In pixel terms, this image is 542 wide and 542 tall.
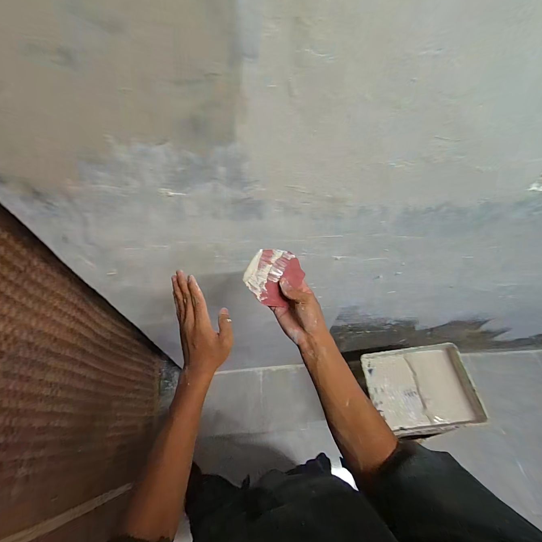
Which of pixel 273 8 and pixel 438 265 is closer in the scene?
pixel 273 8

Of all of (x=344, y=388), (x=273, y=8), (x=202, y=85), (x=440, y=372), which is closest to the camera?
(x=273, y=8)

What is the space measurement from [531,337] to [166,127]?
6.364 ft

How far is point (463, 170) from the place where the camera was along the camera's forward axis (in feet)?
1.370

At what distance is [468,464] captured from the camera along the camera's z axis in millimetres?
1204

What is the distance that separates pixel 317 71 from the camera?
313 mm

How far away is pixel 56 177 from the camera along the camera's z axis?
410mm

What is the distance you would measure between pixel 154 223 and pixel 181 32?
293 millimetres

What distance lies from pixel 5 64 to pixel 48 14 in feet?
0.266

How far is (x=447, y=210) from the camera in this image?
1.610ft

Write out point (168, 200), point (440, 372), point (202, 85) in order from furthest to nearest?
point (440, 372) > point (168, 200) > point (202, 85)

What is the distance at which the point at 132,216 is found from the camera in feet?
1.570

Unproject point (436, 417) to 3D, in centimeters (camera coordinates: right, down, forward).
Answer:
(57.5, 50.6, 88.3)

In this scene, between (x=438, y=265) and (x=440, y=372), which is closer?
(x=438, y=265)

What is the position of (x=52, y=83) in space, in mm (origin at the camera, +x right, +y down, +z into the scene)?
(-249, -213, 313)

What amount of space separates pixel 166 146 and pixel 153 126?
0.029 meters

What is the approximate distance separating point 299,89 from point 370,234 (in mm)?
324

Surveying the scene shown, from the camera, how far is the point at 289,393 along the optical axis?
4.276 feet

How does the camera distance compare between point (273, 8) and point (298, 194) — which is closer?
point (273, 8)

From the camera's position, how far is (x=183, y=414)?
15.79 inches

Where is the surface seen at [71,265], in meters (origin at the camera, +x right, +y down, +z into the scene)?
(-0.437, -0.011, 0.590)

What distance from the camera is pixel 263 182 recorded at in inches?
16.90

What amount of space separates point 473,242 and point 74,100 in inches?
30.00
